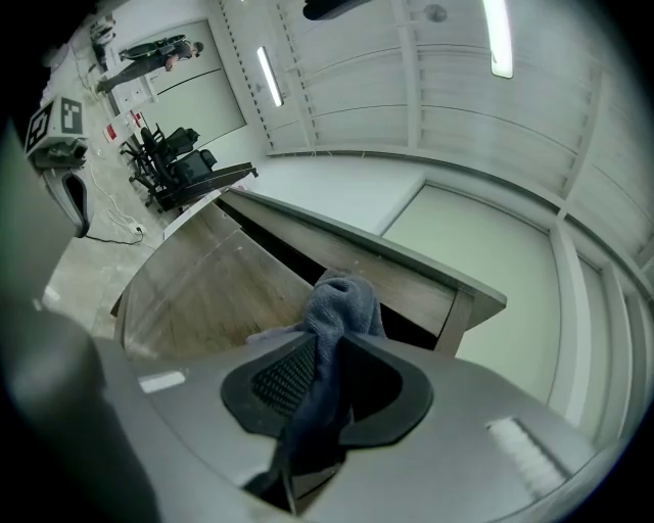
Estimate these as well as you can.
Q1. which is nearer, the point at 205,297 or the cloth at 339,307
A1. cloth

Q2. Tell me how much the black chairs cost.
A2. Can't tell from the photo.

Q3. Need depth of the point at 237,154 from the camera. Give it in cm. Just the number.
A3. 283.6

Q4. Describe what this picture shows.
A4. A tilted fisheye view from a gripper shows its jaws at a bluish-grey cloth by a wooden surface, in a bright room with black chairs and a person in the background.

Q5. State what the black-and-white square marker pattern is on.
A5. On a white box-like object.

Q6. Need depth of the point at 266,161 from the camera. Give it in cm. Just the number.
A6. 321.0

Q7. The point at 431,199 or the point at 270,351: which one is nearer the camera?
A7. point at 270,351

